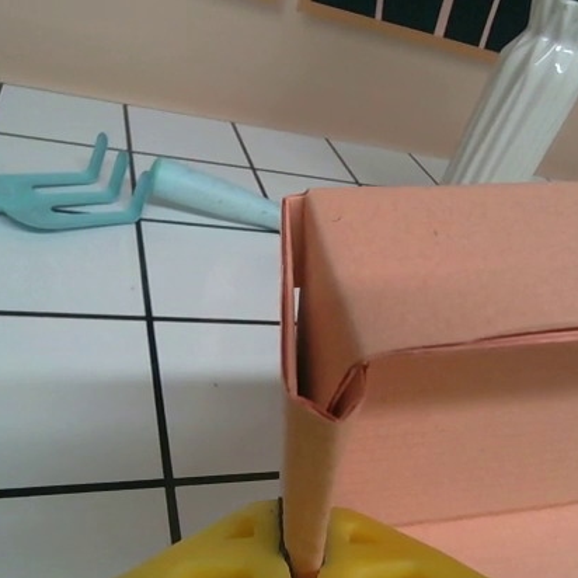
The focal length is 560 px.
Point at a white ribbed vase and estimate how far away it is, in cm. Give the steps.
Pixel: (538, 80)
Endpoints: (488, 79), (564, 117)
Size in pixels = √((564 - 488)² + (117 - 79)²) = 85 px
Actual size ≈ 5.5 cm
Distance from the camera = focal length · actual size / size in pixels = 560 · 5.5 / 85 = 36.2 cm
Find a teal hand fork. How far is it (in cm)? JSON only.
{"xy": [48, 202], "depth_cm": 33.5}
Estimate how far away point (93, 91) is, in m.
0.497
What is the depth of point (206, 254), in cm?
34.7
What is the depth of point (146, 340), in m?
0.275
